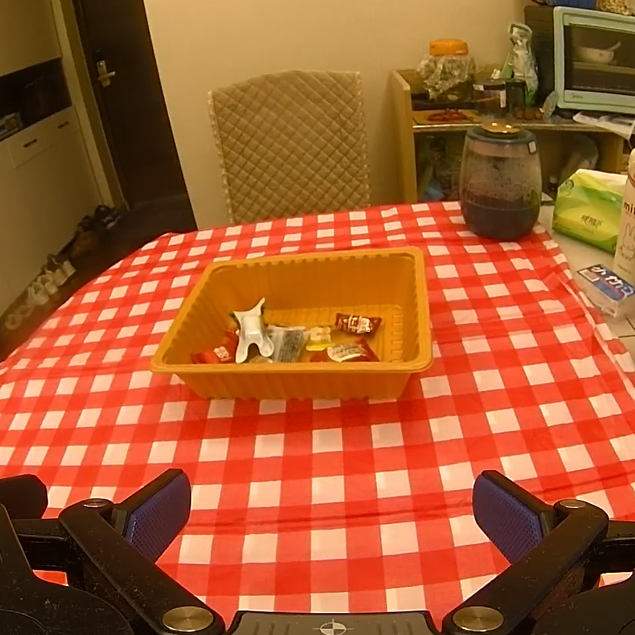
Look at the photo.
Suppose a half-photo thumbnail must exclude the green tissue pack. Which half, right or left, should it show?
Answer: left
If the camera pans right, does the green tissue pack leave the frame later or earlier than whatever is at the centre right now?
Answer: later
